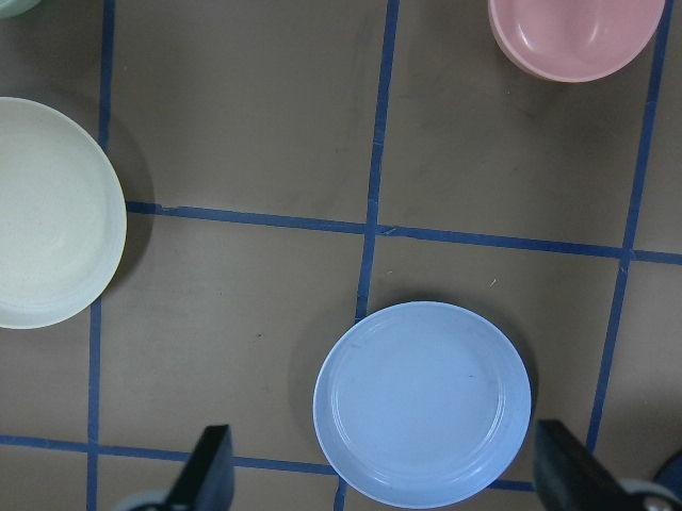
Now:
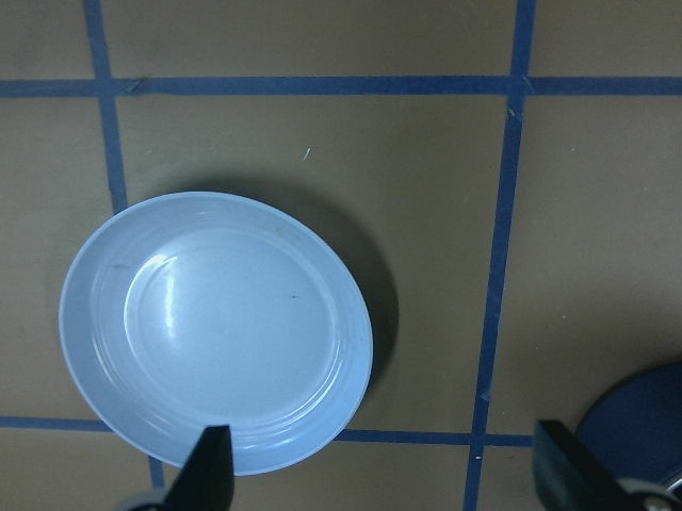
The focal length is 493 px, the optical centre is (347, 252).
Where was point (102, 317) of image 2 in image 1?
[334, 382]
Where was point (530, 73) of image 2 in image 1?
[634, 248]
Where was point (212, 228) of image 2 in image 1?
[425, 325]
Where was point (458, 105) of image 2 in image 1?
[590, 262]
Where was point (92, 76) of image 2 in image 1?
[364, 221]
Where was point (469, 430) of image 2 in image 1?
hidden
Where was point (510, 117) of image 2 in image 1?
[621, 271]
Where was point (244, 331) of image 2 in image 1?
[431, 399]
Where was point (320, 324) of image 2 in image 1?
[485, 397]
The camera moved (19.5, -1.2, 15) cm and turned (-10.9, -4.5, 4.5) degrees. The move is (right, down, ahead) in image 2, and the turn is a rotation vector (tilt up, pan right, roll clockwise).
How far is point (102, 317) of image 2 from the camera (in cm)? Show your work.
In image 1: (334, 382)
Lens distortion: small
With the camera's turn undone = (334, 382) rotated by (10.9, 4.5, -4.5) degrees = (379, 285)
Shift in x = 379 - 102 = 277 px
Pixels from centre = 379 - 347 = 32 px
Depth = (focal length * move right - pixels from centre * move ahead) / shift = (493 * 19.5 - 32 * 15) / 277 = (9613.5 - 480) / 277 = 9133.5 / 277 = 33.0 cm
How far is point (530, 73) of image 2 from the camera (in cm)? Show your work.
In image 1: (634, 248)
Lens distortion: small
With the camera's turn undone = (634, 248) rotated by (10.9, 4.5, -4.5) degrees = (692, 124)
Shift in x = 692 - 530 = 162 px
Pixels from centre = 692 - 347 = 345 px
Depth = (focal length * move right - pixels from centre * move ahead) / shift = (493 * 19.5 - 345 * 15) / 162 = (9613.5 - 5175) / 162 = 4438.5 / 162 = 27.4 cm
